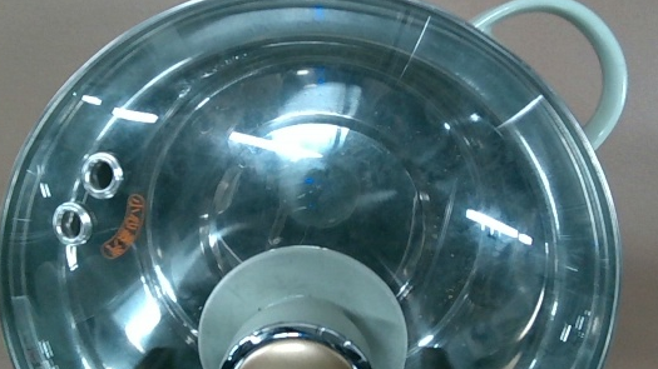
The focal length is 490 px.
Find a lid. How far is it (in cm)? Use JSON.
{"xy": [345, 119], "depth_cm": 16.8}
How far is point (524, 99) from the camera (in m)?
0.156
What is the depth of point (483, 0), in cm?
28.7
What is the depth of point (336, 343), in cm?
12.6
